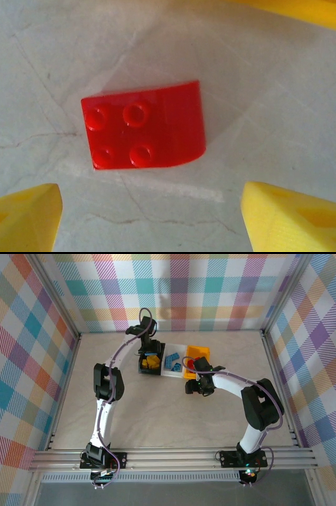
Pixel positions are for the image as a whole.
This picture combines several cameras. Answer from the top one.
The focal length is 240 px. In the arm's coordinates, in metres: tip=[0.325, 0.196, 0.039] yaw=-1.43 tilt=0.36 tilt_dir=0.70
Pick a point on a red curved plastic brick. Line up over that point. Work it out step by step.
Red curved plastic brick: pixel (143, 124)
Where the gripper would land: (160, 167)
Error right in the image ≈ -0.003 m
Error up in the image ≈ 0.027 m
Image right, in the arm's axes = (cos(yaw), sin(yaw)) = (cos(-1.43), sin(-1.43)) = (0.140, -0.990)
Image up, in the arm's axes = (-sin(yaw), cos(yaw)) = (0.990, 0.140)
Move = error right × image right + error up × image up = -0.003 × (0.140, -0.990) + 0.027 × (0.990, 0.140) = (0.026, 0.007) m
New position = tip + move = (0.325, 0.196) + (0.026, 0.007) = (0.351, 0.203) m
Distance to move = √(0.026² + 0.007²) = 0.027 m
Lined up before moving (within 0.02 m)? 0.027 ≥ 0.02, so no
